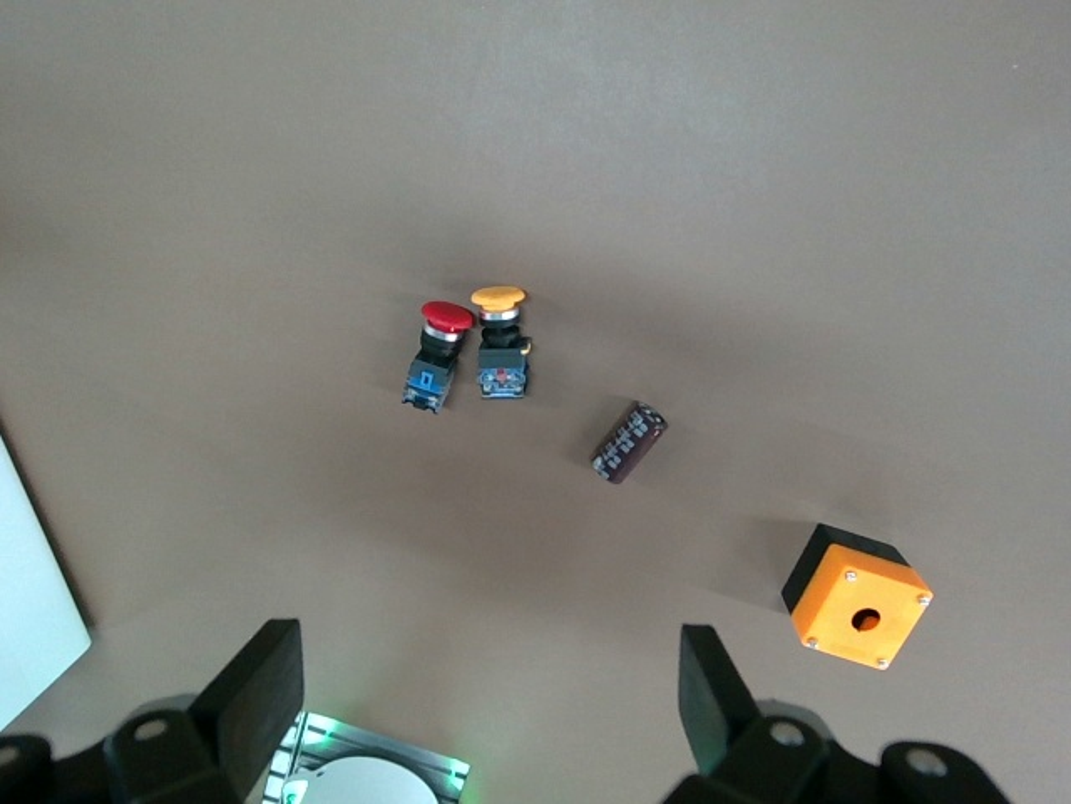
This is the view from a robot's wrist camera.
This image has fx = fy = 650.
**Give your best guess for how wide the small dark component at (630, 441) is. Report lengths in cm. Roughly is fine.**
3cm

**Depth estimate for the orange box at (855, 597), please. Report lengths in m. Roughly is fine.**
0.48m

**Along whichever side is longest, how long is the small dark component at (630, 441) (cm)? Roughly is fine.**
6cm

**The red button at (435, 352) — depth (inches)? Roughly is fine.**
19in

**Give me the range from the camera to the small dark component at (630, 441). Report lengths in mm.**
491mm

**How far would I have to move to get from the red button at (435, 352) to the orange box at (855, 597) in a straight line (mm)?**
362mm

